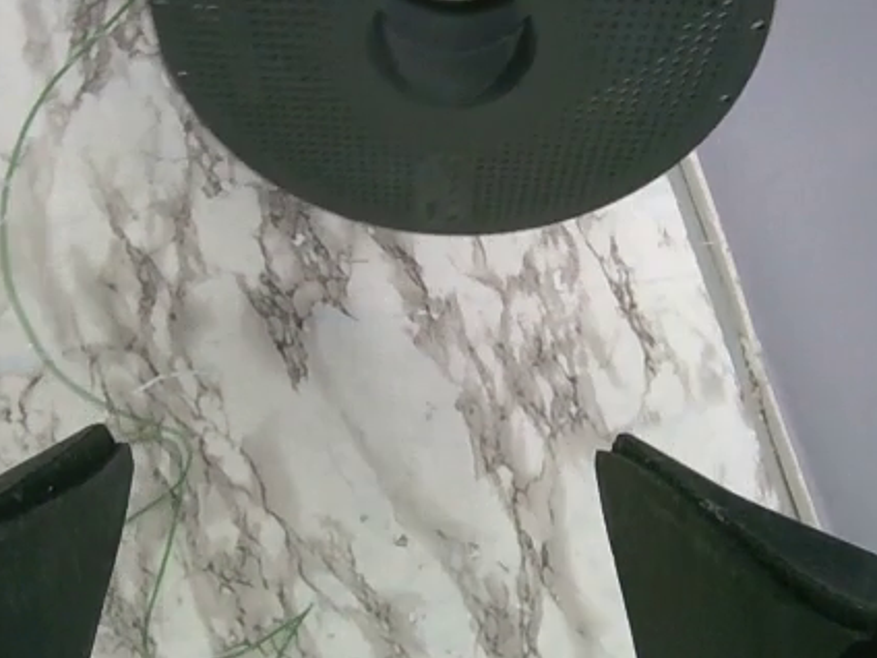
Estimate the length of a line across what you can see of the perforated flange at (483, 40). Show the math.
Real span: about 19.1 cm
Edge pixels: (160, 40), (764, 40)
Span in the image = 764 - 160 = 604 px
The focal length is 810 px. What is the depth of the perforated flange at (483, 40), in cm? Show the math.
Depth = focal length * real span / span in the image = 810 * 19.1 / 604 = 25.6 cm
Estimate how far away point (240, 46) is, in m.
0.263
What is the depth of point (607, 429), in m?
0.530
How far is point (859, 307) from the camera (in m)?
0.535
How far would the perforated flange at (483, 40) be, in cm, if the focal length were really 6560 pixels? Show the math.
Depth = focal length * real span / span in the image = 6560 * 19.1 / 604 = 207.4 cm
